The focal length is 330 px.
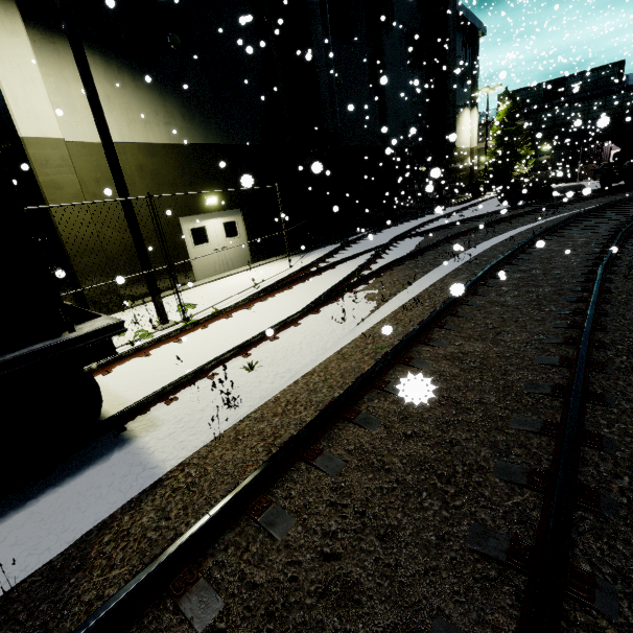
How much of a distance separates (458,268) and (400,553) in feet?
28.3

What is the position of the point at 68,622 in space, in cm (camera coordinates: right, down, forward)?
(-166, 204, 219)

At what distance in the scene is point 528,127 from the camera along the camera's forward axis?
36337mm

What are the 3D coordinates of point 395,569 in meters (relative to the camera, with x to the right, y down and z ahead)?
(0.53, 1.72, 2.26)

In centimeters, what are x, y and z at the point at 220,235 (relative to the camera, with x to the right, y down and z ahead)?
(-403, -339, 1402)

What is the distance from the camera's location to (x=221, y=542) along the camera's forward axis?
8.50 ft

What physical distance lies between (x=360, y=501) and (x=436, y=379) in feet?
6.84

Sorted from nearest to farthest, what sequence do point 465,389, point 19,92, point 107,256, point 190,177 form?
point 465,389
point 19,92
point 107,256
point 190,177

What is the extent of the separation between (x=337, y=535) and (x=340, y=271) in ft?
29.3

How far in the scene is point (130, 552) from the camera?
2.63m

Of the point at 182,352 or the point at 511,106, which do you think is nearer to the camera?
the point at 182,352

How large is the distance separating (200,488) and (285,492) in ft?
2.86

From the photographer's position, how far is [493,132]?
34.7m

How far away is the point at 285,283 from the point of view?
31.6ft

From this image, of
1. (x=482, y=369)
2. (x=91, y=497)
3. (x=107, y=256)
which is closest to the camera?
(x=91, y=497)

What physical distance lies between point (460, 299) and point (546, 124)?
40485 mm

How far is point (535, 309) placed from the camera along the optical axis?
5996 millimetres

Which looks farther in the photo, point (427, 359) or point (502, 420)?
point (427, 359)

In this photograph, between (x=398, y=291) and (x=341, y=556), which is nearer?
(x=341, y=556)

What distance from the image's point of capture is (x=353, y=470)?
3.11 meters

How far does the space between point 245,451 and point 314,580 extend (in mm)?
1544

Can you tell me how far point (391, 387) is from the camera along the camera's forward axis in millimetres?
4249

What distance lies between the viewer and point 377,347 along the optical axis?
5442 mm
